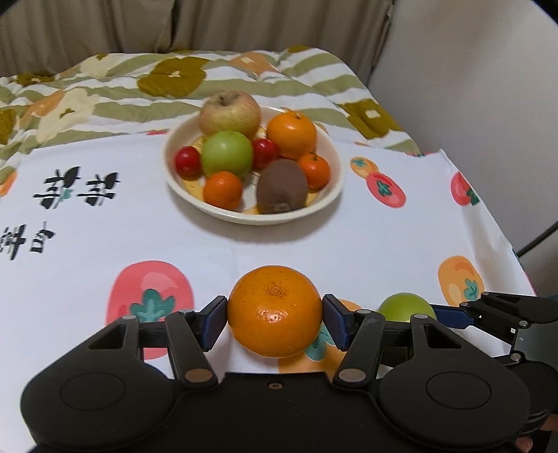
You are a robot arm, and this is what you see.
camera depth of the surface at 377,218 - 28.4 centimetres
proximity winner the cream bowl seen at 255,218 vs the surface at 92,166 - the cream bowl seen at 255,218
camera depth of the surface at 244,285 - 14.5 centimetres
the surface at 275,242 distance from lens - 24.1 centimetres
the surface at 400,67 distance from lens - 91.4 centimetres
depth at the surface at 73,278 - 18.2 centimetres
